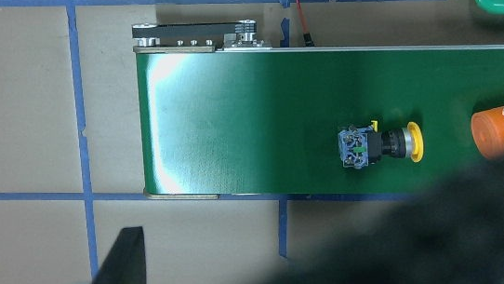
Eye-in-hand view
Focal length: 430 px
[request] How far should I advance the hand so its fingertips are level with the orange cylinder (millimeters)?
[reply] 240mm
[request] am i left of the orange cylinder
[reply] yes
